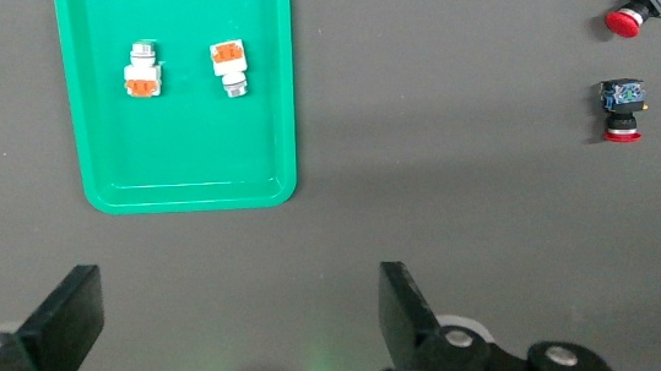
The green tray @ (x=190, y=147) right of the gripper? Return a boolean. false
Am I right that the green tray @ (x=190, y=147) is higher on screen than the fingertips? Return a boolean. True.
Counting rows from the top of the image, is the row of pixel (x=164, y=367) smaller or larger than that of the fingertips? Larger.
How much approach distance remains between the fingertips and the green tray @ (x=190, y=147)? 44.0 centimeters.
